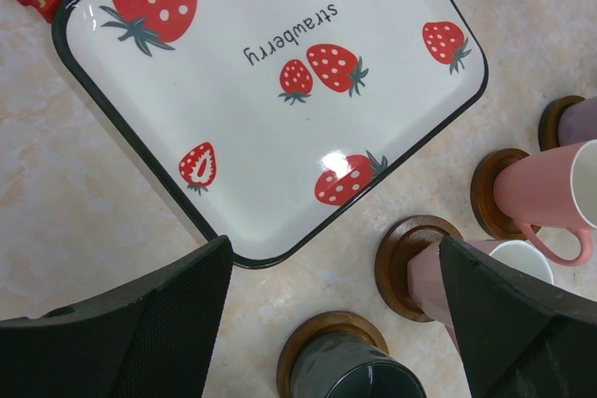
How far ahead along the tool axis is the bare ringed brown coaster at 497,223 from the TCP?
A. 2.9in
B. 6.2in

B

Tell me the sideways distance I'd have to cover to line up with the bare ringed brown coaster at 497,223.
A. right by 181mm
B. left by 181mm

A

